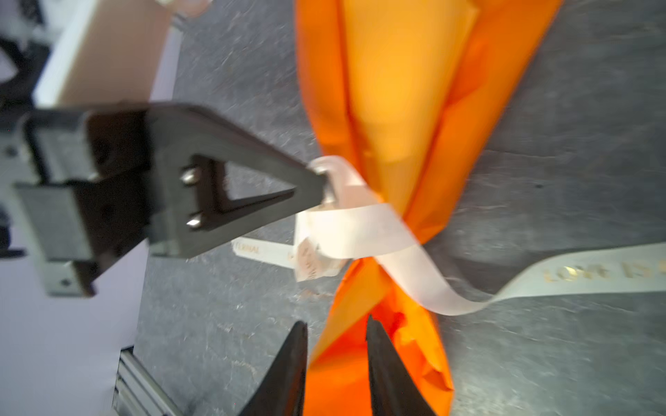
how far the cream lettered ribbon seen at column 364, row 223 from gripper fingers
In centimeters, please.
5.7
how far the orange wrapping sheet seen at column 400, row 90 from gripper fingers
In centimeters, please.
13.4
